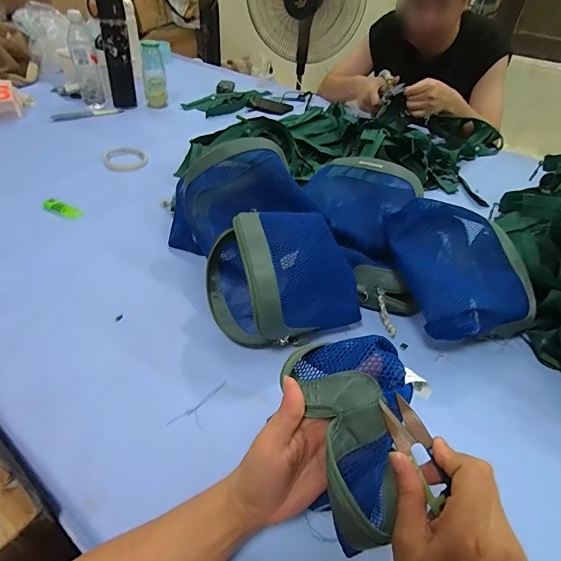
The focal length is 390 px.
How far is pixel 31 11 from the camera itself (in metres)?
1.19

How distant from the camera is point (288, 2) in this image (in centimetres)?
136.1

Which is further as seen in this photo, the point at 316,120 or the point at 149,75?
the point at 149,75

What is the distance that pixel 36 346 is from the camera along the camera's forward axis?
457 mm

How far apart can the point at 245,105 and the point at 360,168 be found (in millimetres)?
687

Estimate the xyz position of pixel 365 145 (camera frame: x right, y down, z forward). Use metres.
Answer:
(0.189, -0.302, 0.859)

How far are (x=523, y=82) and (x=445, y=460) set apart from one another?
81.52 inches

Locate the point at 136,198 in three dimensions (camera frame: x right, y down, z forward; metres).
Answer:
(-0.279, -0.158, 0.745)

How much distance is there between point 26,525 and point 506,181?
1068mm

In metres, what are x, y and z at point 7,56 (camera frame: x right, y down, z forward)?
(-0.751, -0.616, 1.058)

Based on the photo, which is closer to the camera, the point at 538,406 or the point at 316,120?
the point at 538,406

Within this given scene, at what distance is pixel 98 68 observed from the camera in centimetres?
104.7

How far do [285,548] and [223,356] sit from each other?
0.21 meters

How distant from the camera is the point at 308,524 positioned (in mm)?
343

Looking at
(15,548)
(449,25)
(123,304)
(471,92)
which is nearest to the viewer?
(15,548)

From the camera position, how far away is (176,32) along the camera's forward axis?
2.19 m

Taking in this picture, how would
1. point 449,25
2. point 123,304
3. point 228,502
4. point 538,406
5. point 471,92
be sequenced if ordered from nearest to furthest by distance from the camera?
point 228,502, point 538,406, point 123,304, point 449,25, point 471,92

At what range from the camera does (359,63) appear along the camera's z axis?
125.2cm

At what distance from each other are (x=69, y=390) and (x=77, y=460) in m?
0.08

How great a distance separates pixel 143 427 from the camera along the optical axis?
15.61 inches

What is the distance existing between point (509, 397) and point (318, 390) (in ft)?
0.99

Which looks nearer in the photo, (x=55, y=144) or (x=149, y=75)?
(x=55, y=144)

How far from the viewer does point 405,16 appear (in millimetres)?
1080
